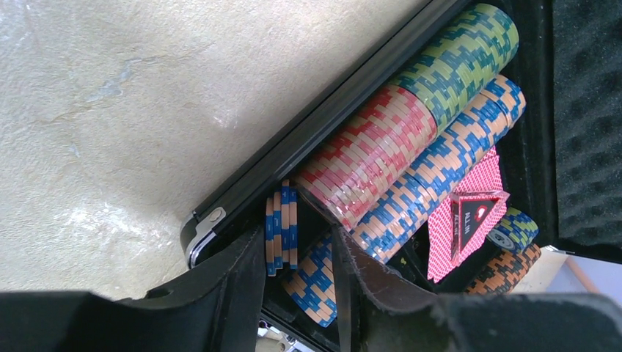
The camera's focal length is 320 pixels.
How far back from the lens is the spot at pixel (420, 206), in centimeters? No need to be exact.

17 centimeters.

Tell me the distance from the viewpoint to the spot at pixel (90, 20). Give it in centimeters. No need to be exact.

11 centimeters.

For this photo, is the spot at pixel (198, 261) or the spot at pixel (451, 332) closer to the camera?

The spot at pixel (451, 332).

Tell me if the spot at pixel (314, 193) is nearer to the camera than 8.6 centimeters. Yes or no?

No.

